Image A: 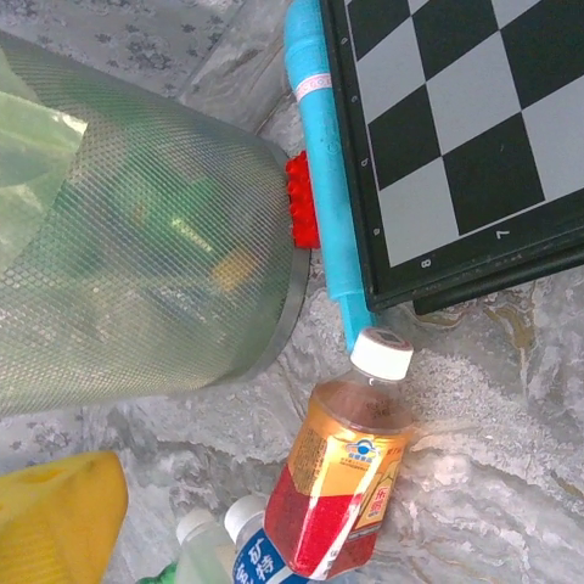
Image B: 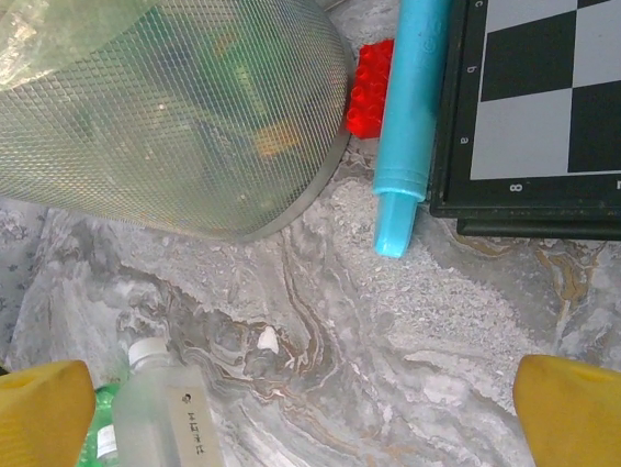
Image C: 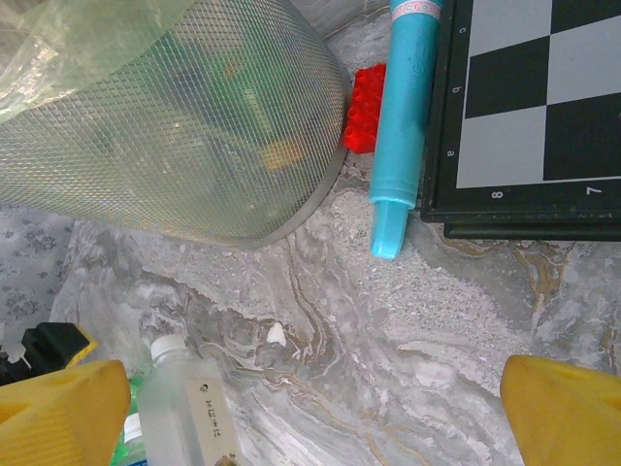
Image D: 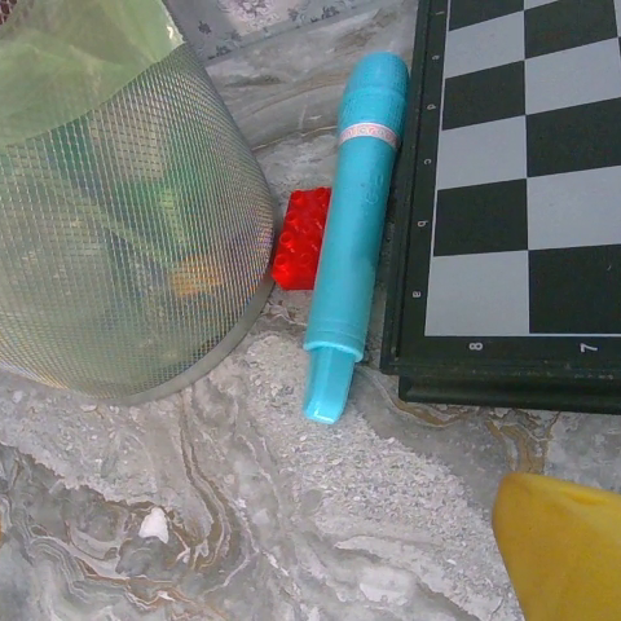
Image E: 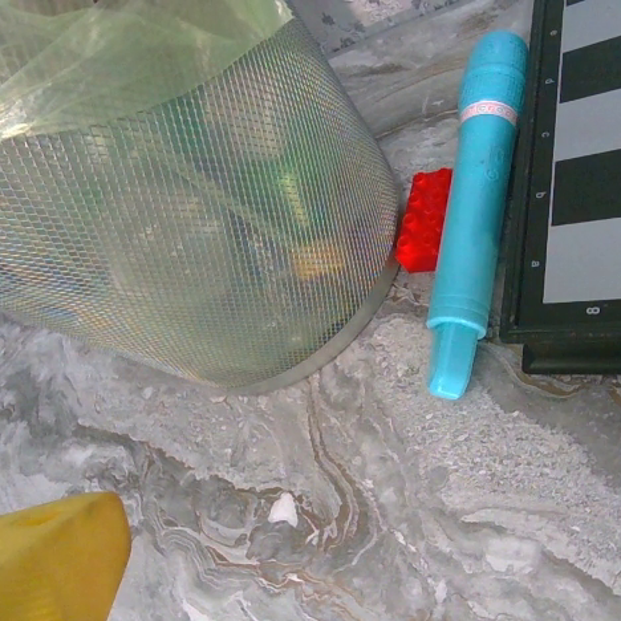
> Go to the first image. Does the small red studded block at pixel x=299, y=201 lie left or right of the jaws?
Horizontally, the small red studded block at pixel x=299, y=201 is offset from the gripper to the left.
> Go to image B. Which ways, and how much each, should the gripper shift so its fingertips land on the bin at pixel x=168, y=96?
Reaching the bin at pixel x=168, y=96 means the fingers travel 0.065 m left, 0.036 m up and 0.145 m forward.
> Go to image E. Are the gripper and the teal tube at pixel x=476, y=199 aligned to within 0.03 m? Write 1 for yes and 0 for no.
0
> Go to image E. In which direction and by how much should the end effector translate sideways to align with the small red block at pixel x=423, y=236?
The side offset from the fingertips to the small red block at pixel x=423, y=236 works out to 0.027 m right.
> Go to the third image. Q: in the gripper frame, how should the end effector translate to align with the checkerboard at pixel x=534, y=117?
Centering the claw on the checkerboard at pixel x=534, y=117 means moving it 0.111 m right and 0.045 m up.
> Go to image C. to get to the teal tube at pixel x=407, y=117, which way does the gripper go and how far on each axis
I can touch the teal tube at pixel x=407, y=117 with my fingertips by moving 0.063 m right, 0.035 m up and 0.187 m forward.
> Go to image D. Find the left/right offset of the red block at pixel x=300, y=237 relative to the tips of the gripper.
The left-right offset of the red block at pixel x=300, y=237 with respect to the end effector is 0.036 m right.
